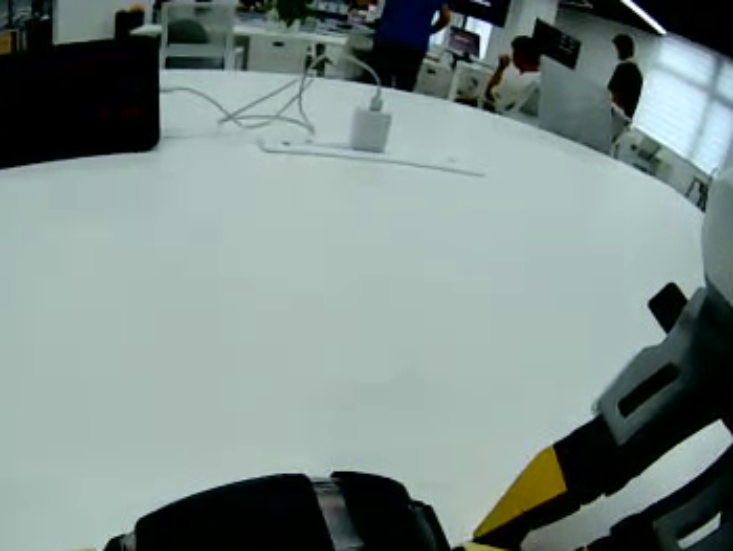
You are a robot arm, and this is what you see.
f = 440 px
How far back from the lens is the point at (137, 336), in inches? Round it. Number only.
8
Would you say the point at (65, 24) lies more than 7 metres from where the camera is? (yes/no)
no
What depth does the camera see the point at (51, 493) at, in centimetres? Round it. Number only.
12
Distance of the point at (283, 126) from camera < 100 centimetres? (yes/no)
yes
